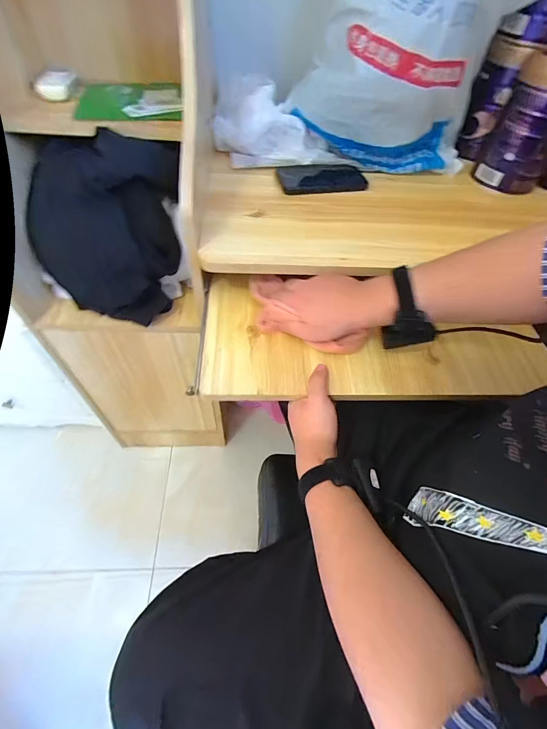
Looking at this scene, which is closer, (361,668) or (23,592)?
(361,668)

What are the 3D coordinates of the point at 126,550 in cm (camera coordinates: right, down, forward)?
(-39.9, 50.4, 89.5)

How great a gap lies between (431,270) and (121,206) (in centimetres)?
45.1

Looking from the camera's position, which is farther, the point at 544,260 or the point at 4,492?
the point at 4,492

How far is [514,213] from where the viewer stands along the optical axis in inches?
24.09

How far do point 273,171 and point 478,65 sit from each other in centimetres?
43.9

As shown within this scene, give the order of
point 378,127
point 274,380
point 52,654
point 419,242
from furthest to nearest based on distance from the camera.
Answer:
point 52,654, point 378,127, point 419,242, point 274,380

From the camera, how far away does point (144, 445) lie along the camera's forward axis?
3.487 feet

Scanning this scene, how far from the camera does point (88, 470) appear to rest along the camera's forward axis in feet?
3.313

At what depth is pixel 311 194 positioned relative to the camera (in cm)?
60.0

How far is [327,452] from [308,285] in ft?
0.785

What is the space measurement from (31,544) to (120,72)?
1156 millimetres

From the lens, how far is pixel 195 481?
998 mm

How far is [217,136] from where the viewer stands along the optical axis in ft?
2.063

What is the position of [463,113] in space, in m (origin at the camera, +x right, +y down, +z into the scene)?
(0.363, -0.482, 0.632)

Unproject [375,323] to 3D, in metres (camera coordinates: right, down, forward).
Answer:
(0.131, -0.052, 0.421)

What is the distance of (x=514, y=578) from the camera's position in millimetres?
239

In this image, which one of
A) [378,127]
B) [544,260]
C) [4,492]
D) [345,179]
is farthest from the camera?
[4,492]

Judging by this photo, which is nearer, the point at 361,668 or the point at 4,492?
the point at 361,668

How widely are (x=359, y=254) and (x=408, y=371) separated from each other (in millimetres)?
192

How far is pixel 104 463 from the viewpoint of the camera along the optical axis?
1.029 metres

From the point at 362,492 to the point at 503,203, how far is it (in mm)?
623

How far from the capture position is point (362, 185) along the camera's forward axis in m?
0.637
